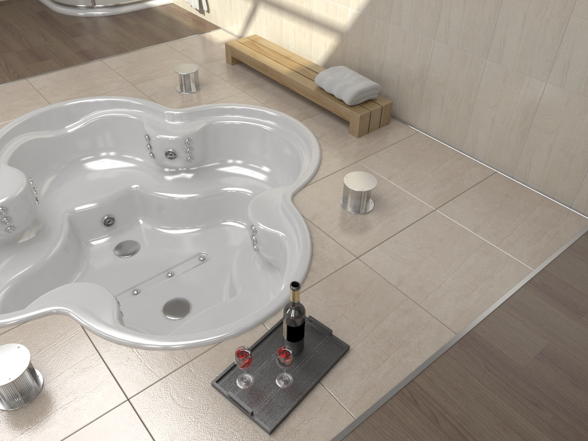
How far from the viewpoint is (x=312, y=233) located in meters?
2.17

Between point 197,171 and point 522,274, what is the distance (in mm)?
1929

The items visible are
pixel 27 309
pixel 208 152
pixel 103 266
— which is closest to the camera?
pixel 27 309

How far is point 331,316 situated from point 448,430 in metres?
0.54

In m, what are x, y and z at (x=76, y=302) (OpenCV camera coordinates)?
(-0.82, 0.31, 1.92)

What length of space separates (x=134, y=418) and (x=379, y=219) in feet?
4.18

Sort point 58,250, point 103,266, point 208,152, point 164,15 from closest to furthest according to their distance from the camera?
point 58,250 < point 103,266 < point 208,152 < point 164,15

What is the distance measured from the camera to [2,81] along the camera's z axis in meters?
3.24

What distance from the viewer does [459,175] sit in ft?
8.29

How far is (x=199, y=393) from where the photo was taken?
1590 millimetres

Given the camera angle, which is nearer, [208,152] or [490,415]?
[490,415]

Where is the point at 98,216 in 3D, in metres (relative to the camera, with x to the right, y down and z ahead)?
(-1.14, -0.03, 2.98)

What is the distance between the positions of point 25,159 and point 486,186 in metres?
2.46

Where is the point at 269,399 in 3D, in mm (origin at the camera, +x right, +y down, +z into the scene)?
(-75, 551, 1567)

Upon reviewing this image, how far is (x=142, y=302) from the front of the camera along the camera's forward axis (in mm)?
2691

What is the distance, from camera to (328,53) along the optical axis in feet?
10.5

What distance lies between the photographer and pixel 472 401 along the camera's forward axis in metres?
1.59

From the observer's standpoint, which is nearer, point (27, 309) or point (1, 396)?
point (1, 396)

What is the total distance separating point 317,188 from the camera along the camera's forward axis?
95.5 inches

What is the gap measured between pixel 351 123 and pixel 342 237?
865mm

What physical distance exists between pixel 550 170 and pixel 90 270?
8.01 ft

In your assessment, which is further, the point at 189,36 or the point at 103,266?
the point at 189,36

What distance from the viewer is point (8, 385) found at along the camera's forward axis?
59.0 inches
